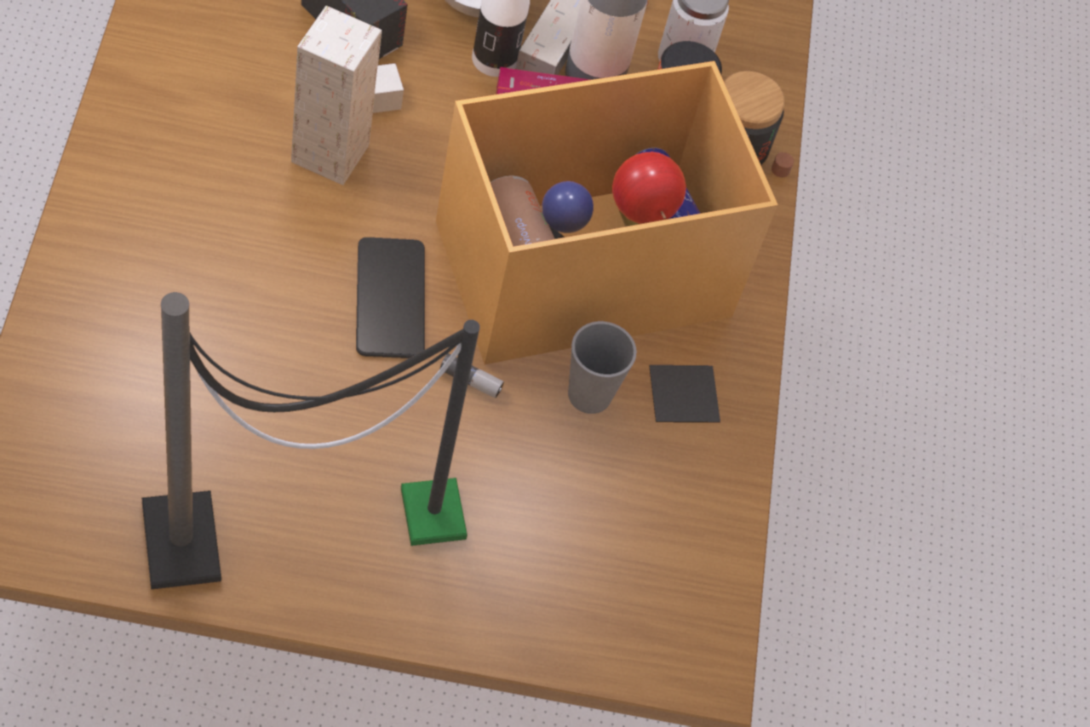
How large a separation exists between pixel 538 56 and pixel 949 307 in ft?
3.570

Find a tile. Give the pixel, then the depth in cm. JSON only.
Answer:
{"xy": [684, 393], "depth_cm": 223.5}

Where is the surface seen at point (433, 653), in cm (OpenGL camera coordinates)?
(-11.4, -29.5, -203.0)

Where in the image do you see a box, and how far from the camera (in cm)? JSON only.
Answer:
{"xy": [335, 94], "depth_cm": 219.4}

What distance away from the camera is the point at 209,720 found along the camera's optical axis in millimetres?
2693

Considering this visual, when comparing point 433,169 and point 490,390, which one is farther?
point 433,169

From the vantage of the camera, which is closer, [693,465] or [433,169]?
[693,465]

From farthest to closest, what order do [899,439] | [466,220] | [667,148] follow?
[899,439], [667,148], [466,220]

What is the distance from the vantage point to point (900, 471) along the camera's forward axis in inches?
120.37

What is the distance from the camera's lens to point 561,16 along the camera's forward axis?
245.9 cm

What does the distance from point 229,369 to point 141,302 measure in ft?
0.420

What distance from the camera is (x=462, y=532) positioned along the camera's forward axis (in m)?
2.091

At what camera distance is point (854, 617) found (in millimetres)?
2914

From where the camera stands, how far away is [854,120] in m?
3.416

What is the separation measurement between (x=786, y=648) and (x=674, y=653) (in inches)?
33.01

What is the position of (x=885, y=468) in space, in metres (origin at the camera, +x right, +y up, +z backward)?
(0.521, -0.161, -3.056)

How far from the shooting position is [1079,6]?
363.6 centimetres

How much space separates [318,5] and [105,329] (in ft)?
1.672

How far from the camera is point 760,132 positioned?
7.711 feet
